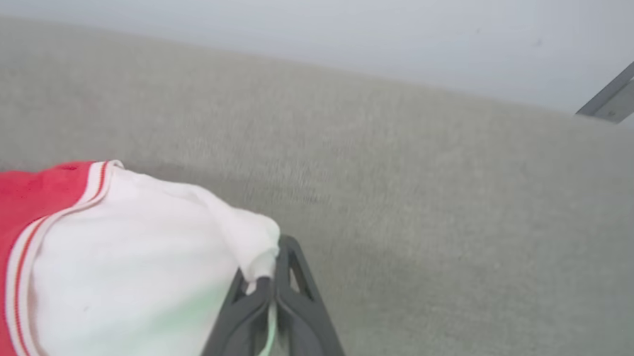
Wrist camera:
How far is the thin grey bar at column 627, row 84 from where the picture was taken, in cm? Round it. 51 centimeters
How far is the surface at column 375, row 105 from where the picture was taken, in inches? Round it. 12 inches
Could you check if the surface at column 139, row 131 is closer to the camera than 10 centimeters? nope
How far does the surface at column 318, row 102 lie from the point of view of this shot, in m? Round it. 0.30 meters
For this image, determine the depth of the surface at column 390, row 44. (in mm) 445 millimeters
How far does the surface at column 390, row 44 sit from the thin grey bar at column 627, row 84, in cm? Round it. 33 centimeters
